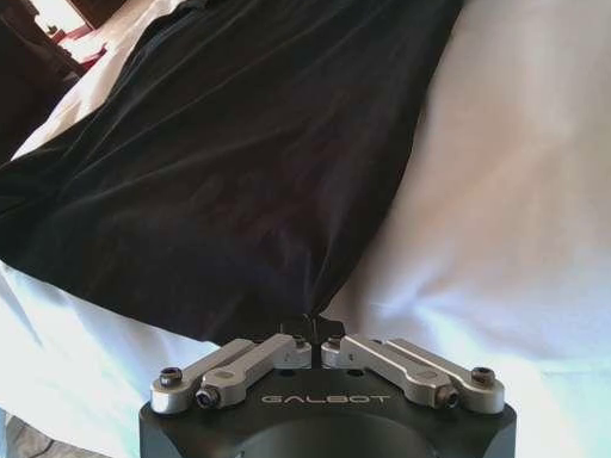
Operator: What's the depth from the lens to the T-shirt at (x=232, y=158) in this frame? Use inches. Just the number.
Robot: 13.1
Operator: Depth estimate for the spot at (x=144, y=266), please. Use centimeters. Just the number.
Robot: 31.9
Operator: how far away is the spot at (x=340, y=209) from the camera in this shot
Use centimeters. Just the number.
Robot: 25.3
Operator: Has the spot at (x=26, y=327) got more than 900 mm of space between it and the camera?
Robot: no
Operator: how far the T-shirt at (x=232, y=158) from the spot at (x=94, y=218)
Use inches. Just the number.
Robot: 5.4
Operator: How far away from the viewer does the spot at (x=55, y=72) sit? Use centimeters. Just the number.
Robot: 329.7
